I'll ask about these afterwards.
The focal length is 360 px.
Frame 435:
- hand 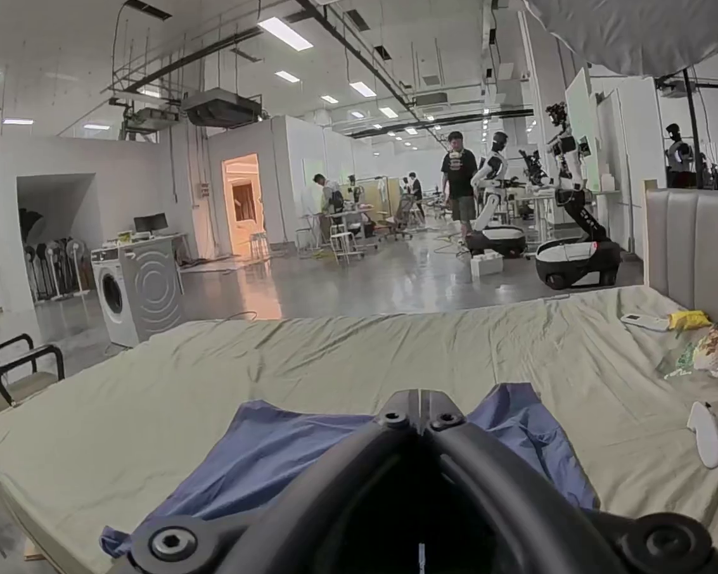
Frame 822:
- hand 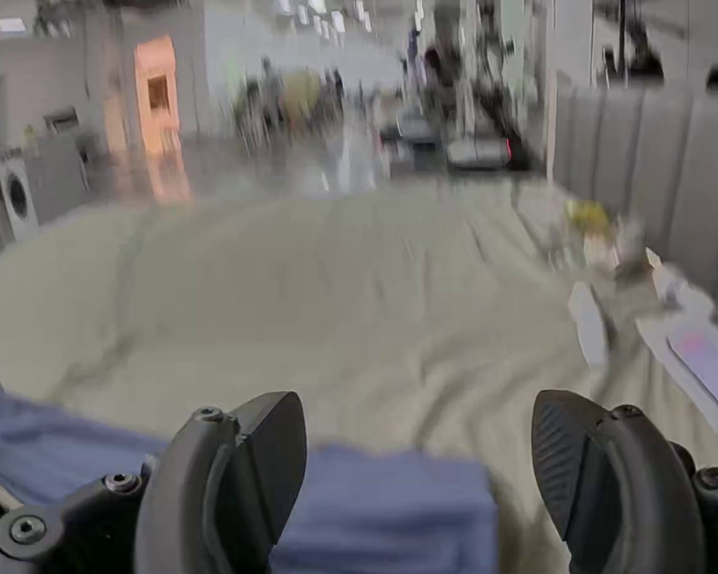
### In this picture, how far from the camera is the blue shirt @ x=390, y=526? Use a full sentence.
Looking through the camera, the blue shirt @ x=390, y=526 is about 21.8 cm away.

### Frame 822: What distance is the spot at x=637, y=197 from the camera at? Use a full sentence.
From where the picture was taken, the spot at x=637, y=197 is about 59.4 cm away.

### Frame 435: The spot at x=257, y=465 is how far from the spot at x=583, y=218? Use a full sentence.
The vector from the spot at x=583, y=218 to the spot at x=257, y=465 has a length of 287.8 cm.

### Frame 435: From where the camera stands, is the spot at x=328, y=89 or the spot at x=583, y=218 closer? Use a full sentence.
Comparing the spot at x=328, y=89 and the spot at x=583, y=218, the smaller distance from the camera belongs to the spot at x=583, y=218.

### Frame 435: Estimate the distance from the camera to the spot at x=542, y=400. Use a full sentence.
The spot at x=542, y=400 has a depth from the camera of 61.4 cm.

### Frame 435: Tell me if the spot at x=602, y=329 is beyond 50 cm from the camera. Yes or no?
Yes.

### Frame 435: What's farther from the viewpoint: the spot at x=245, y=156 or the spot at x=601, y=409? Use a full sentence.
Of the spot at x=245, y=156 and the spot at x=601, y=409, the more distant from the viewpoint is the spot at x=245, y=156.

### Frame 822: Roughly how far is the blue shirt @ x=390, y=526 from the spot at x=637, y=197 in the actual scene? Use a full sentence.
Between the blue shirt @ x=390, y=526 and the spot at x=637, y=197, the distance is 77.1 cm.

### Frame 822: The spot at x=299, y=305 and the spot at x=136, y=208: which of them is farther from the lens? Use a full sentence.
Of the spot at x=299, y=305 and the spot at x=136, y=208, the more distant from the viewpoint is the spot at x=136, y=208.

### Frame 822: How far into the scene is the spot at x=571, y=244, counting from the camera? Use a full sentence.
The distance between the lens and the spot at x=571, y=244 is 65.6 cm.

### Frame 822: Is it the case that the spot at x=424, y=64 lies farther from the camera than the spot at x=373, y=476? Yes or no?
Yes.

